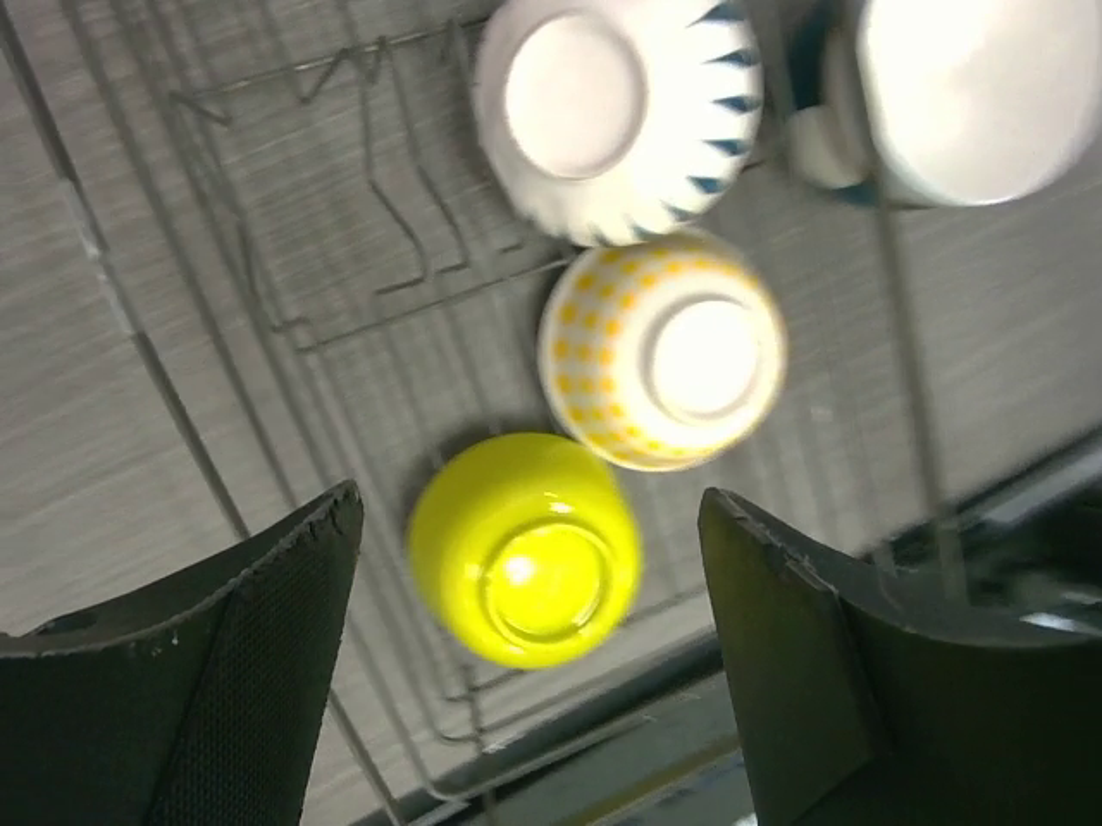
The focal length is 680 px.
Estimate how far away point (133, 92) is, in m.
0.280
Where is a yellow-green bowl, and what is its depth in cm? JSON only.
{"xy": [526, 558], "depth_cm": 28.1}
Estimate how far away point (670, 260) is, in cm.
28.8
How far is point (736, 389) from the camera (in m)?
0.286
